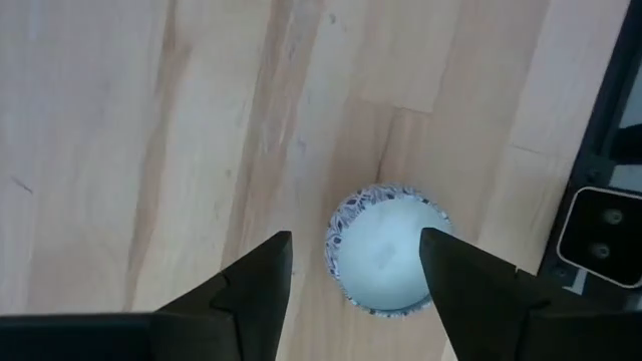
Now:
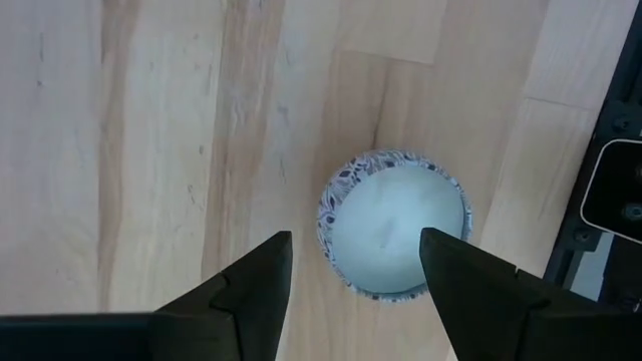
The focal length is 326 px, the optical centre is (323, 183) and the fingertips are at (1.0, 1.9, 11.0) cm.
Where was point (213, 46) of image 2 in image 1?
[248, 87]
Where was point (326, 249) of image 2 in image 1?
[332, 265]
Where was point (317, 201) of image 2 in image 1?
[326, 224]
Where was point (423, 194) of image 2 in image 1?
[418, 224]
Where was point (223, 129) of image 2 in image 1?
[249, 156]
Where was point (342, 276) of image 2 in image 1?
[344, 290]
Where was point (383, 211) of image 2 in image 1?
[383, 236]
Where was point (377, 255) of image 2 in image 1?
[376, 275]
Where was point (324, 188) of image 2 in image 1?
[333, 213]
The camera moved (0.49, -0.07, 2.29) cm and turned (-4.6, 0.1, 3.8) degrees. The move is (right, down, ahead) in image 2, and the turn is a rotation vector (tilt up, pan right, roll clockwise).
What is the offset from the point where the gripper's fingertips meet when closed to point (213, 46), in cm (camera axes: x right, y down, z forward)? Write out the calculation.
In image 1: (248, 87)
Lens distortion: small
Corrected for the turn = (248, 87) rotated by (4.6, -0.1, -3.8) degrees = (238, 63)
Disparity in x = 238 - 213 = 25 px
Pixels from centre = 238 - 323 = -85 px
Depth = (focal length * move right - pixels from centre * move ahead) / disparity = (326 * 0.49 - (-85) * 2.29) / 25 = (159.74 - (-194.65)) / 25 = 354.39 / 25 = 14.2 cm
Right of the camera = (x - centre x) * depth / focal length = (213 - 323) * 14.2 / 326 = -4.8 cm
Down from the camera = (y - centre y) * depth / focal length = (46 - 183) * 14.2 / 326 = -6.0 cm
Offset = (right, down, depth) - fingertips = (-4.8, -6.0, 14.2) - (1.0, 1.9, 11.0) = (-5.8, -7.9, 3.2) cm
Would closing now pinch that exact spot? no
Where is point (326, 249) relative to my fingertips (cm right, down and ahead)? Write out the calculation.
In image 1: (332, 265)
Lens distortion: small
Corrected for the turn = (332, 265) rotated by (4.6, -0.1, -3.8) degrees = (336, 237)
Disparity in y = 237 - 249 = -12 px
Pixels from centre = 237 - 183 = 54 px
Depth = (focal length * move down - pixels from centre * move ahead) / disparity = (326 * (-0.07) - 54 * 2.29) / (-12) = (-22.82 - 123.66) / (-12) = -146.48 / (-12) = 12.2 cm
Right of the camera = (x - centre x) * depth / focal length = (326 - 323) * 12.2 / 326 = 0.1 cm
Down from the camera = (y - centre y) * depth / focal length = (249 - 183) * 12.2 / 326 = 2.5 cm
Offset = (right, down, depth) - fingertips = (0.1, 2.5, 12.2) - (1.0, 1.9, 11.0) = (-0.9, 0.6, 1.2) cm
Would closing now pinch that exact spot? maybe
